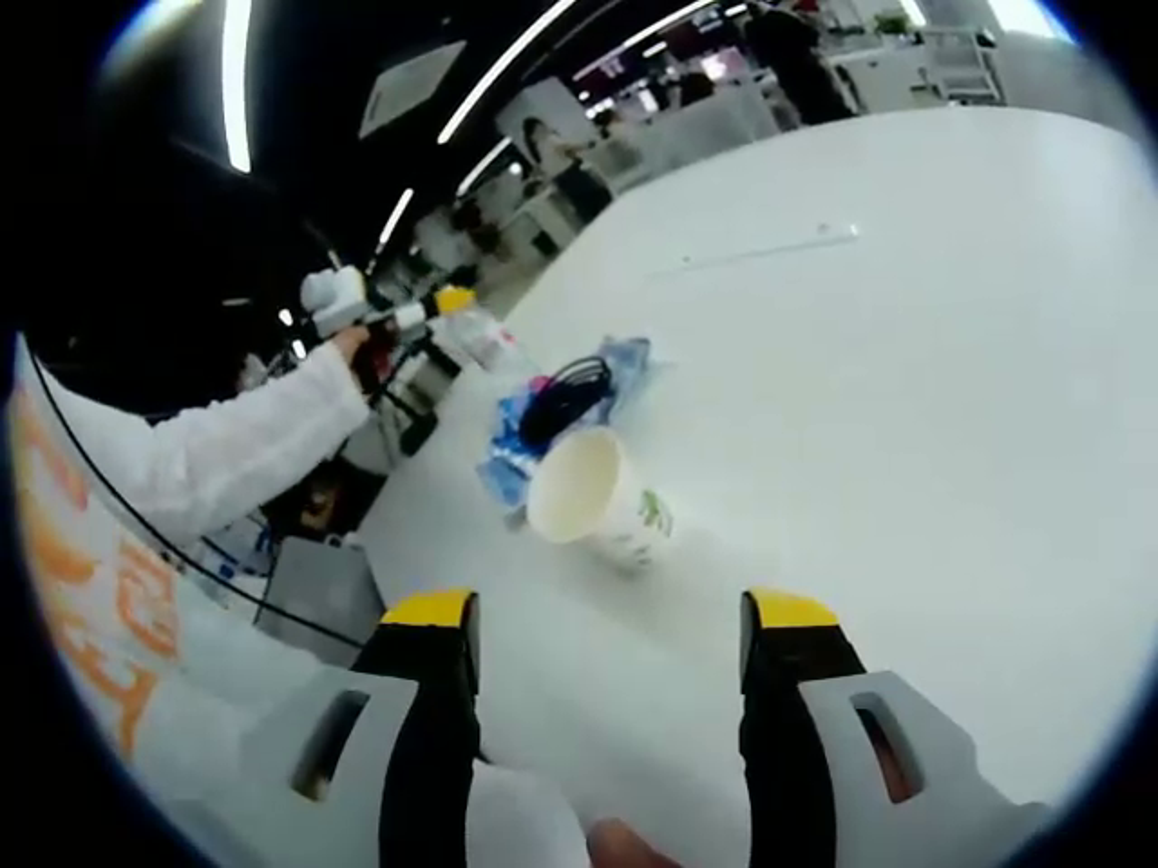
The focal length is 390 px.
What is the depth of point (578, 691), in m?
0.202
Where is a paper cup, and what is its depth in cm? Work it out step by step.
Location: (588, 498)
Opposite edges: (548, 456), (652, 560)
Apparent size = √((652 - 548)² + (560 - 456)²) = 147 px
Actual size ≈ 9.0 cm
Distance = focal length · actual size / apparent size = 390 · 9.0 / 147 = 23.9 cm
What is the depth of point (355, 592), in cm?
43.4
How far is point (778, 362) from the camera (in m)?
0.276
